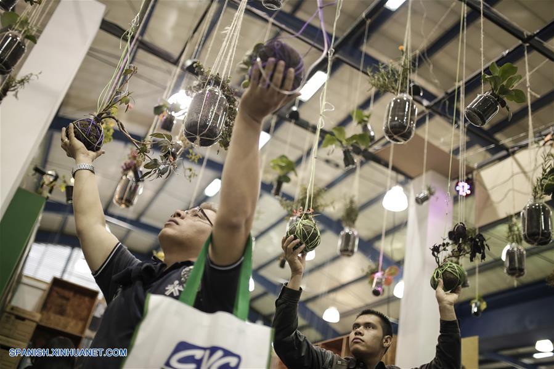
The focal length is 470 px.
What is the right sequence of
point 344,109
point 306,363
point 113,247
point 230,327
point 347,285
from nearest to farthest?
point 230,327 → point 113,247 → point 306,363 → point 344,109 → point 347,285

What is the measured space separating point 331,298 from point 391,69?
1042 cm

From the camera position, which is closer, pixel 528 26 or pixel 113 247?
pixel 113 247

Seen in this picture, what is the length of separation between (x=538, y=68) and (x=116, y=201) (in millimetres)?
4867

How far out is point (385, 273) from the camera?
531 centimetres

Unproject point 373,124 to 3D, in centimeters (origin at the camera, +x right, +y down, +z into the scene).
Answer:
(152, -95, 744)

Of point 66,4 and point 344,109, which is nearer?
point 66,4

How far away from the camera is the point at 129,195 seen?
14.6 feet

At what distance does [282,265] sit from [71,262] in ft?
38.3

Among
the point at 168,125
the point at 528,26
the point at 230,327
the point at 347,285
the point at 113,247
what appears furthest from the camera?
the point at 347,285

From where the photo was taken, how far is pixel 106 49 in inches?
270

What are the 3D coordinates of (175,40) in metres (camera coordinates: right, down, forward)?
(-1.40, -1.99, 6.54)

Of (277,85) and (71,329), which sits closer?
(277,85)

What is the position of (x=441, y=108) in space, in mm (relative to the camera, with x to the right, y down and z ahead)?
(2112, -973, 6094)

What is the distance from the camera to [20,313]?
536cm

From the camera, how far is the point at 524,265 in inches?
152

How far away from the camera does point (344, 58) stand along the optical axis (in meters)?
5.72

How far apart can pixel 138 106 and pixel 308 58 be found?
11.1 feet

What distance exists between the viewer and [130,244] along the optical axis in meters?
15.1

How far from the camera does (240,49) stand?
21.1 ft

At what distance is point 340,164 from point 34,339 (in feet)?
17.8

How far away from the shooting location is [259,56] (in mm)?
1039

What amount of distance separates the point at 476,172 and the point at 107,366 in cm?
539
